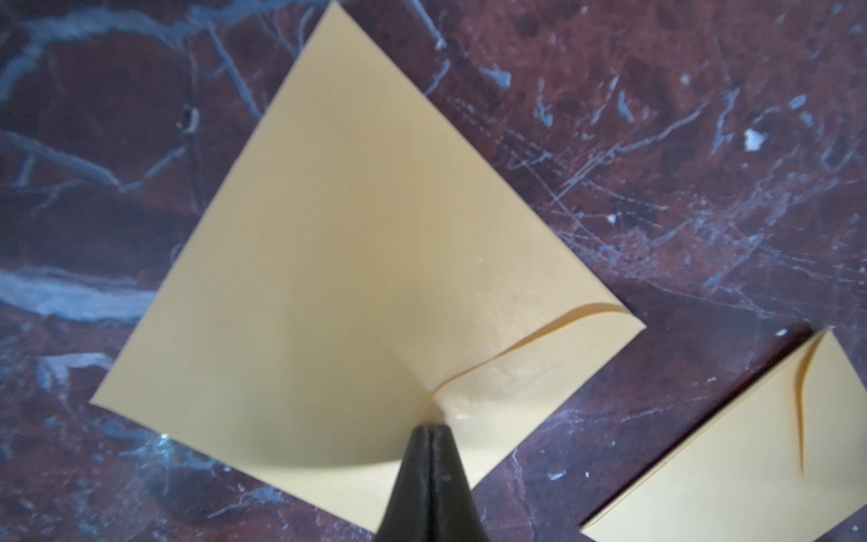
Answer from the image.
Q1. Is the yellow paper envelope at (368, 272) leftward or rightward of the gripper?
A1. Left

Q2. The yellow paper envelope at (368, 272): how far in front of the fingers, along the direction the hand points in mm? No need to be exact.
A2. ~7mm

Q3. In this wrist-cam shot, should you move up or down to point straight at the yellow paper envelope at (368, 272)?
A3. Up

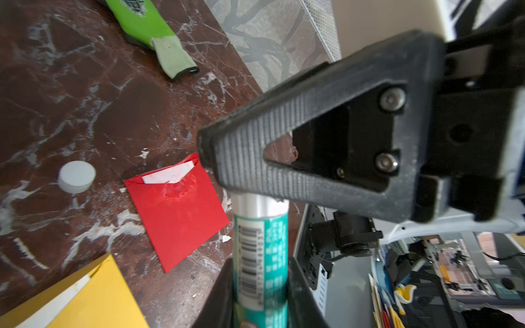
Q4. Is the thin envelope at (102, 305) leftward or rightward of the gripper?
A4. Left

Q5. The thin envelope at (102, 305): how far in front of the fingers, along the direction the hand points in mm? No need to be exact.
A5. ~31mm

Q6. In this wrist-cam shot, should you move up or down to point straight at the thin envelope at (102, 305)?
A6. Down

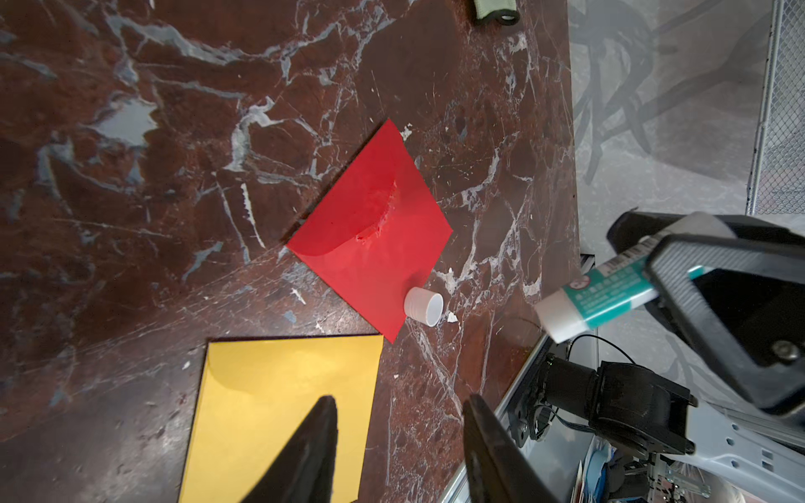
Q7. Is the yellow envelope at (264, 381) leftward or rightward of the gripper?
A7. Left

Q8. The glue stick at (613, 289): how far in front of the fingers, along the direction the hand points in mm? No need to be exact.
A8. ~46mm

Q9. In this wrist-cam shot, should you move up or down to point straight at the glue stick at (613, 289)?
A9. Up

